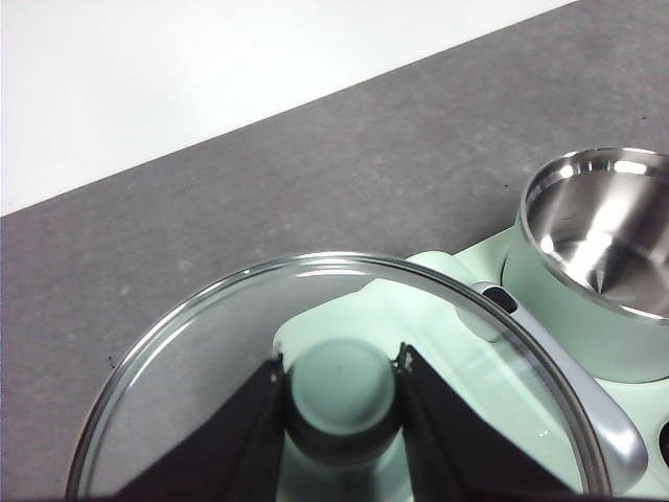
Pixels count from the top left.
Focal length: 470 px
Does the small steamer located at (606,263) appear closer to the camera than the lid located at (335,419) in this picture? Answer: no
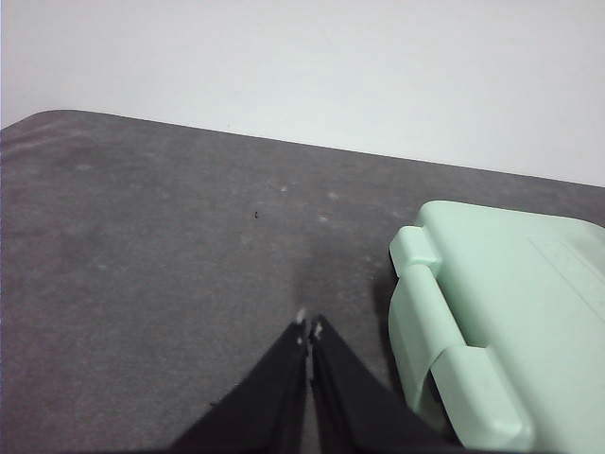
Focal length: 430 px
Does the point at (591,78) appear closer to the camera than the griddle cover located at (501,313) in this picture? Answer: no
